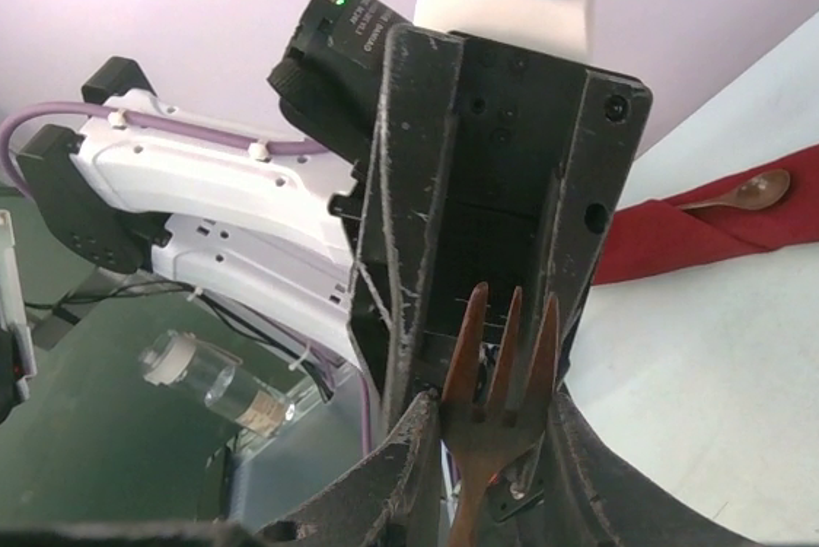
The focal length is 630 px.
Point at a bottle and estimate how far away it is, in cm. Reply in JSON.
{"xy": [185, 363], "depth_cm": 81.5}
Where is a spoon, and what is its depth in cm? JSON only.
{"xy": [765, 188], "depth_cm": 52.2}
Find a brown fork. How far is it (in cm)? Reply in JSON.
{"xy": [490, 432], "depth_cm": 14.4}
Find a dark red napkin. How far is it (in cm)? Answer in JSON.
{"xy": [662, 242], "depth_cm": 58.1}
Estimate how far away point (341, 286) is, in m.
0.483
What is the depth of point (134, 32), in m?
0.636
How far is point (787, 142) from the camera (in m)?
0.579
